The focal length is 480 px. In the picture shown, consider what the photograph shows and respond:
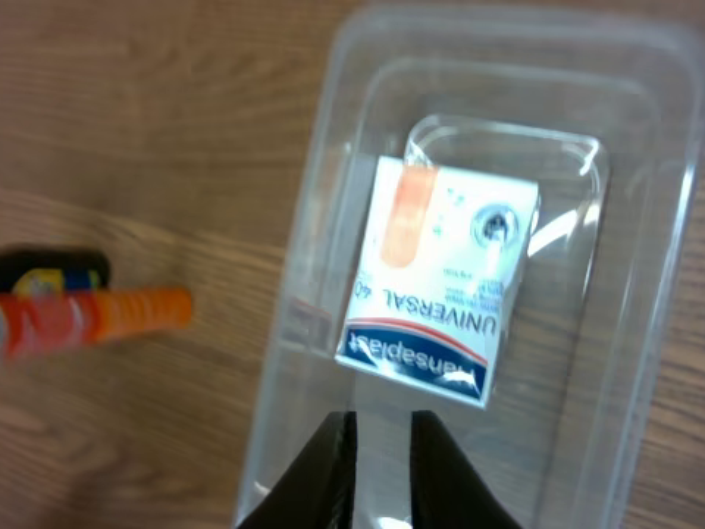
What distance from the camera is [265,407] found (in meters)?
0.306

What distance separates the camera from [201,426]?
0.320 metres

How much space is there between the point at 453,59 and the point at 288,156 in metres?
0.115

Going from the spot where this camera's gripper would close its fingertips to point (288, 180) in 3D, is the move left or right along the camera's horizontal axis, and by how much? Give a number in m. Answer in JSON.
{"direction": "left", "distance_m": 0.044}

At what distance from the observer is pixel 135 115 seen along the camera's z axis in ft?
1.129

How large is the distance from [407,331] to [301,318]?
0.093 meters

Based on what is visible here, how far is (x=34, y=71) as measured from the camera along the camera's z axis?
37.8cm

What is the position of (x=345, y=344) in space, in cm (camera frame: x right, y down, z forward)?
(-0.3, 3.9, 23.6)

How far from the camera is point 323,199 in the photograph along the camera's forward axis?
29.5 centimetres

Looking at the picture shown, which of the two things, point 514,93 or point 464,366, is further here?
point 514,93

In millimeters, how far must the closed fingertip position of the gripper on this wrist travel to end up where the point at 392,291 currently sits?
136

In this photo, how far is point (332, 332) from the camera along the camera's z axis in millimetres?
291

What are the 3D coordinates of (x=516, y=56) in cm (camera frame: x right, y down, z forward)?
(9.1, -11.6, 26.0)

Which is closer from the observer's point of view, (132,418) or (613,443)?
(613,443)

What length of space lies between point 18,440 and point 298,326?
253 millimetres

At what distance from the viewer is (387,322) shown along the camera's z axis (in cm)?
22.9

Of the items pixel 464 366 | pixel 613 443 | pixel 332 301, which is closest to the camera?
pixel 464 366

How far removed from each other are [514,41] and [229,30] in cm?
18.5

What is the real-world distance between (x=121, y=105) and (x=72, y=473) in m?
0.271

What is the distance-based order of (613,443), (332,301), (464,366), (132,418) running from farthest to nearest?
(132,418) > (332,301) > (613,443) > (464,366)

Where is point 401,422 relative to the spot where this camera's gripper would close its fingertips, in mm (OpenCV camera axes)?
(25, 57, 180)

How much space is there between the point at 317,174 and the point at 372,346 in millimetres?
120

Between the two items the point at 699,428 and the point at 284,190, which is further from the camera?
the point at 284,190

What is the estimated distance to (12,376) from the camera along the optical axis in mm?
377

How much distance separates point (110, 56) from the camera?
0.353 metres

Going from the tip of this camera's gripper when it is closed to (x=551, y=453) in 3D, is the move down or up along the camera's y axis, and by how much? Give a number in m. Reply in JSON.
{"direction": "down", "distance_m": 0.066}

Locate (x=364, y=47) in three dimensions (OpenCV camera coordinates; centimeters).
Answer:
(0.8, -13.2, 28.9)
